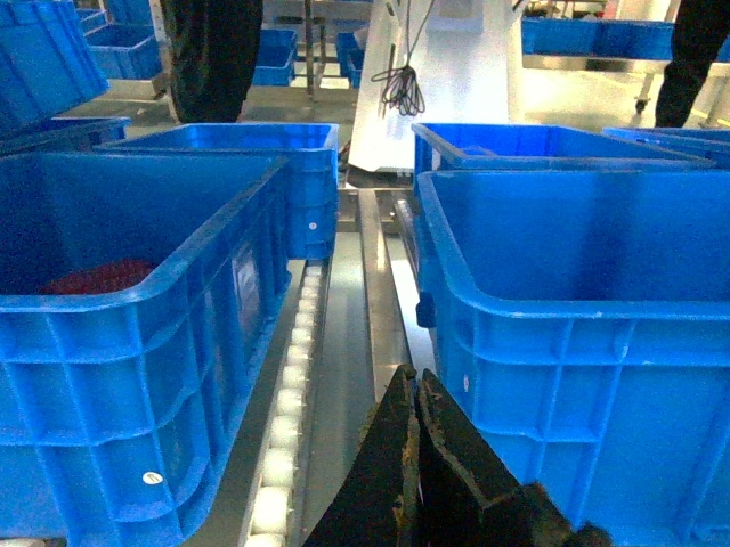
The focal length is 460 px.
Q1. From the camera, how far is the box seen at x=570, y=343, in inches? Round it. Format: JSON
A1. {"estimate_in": 8}

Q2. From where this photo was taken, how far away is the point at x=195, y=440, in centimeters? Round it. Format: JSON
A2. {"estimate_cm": 28}

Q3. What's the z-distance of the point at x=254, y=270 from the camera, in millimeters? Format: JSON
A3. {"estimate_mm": 433}

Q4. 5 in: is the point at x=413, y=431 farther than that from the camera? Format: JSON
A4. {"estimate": false}

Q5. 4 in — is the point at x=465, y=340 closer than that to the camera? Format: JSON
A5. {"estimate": false}

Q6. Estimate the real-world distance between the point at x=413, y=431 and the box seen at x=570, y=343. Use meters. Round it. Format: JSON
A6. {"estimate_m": 0.15}

